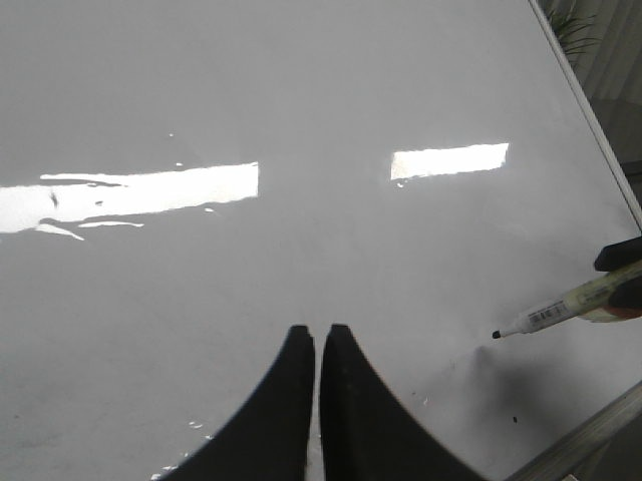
Report the depth difference of the spot at [473, 130] with respect to the spot at [248, 448].
1: 14.4 inches
2: 8.6 inches
3: 24.1 inches
1

Under 5 inches from the camera, the spot at [276, 427]?
1: Yes
2: No
1

Depth-wise, which is further back, the spot at [467, 185] or the spot at [268, 86]?
1: the spot at [268, 86]
2: the spot at [467, 185]
2

